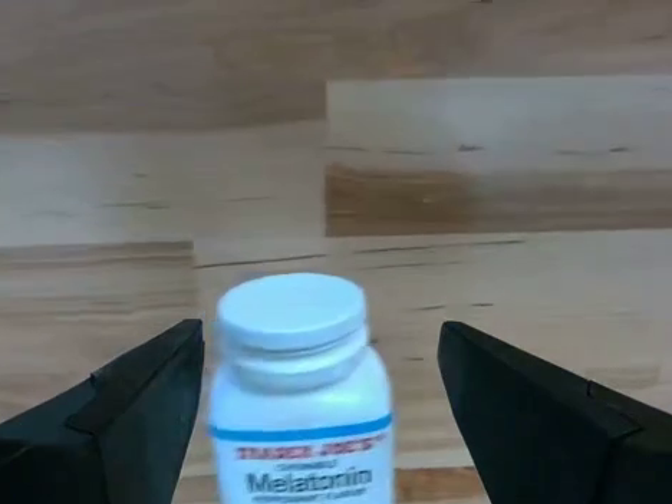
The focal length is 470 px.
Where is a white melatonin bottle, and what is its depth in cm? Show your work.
Pixel: (297, 395)
Edge pixels: (210, 394), (391, 394)
Apparent span = 391 − 210 = 181 px
Actual span ≈ 4.8 cm
Distance = focal length × actual span ÷ apparent span = 470 × 4.8 ÷ 181 = 12.5 cm
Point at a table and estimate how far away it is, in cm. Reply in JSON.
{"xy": [42, 173], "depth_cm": 13.1}
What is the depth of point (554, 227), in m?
0.140
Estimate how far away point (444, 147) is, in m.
0.131
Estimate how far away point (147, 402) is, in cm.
7.2
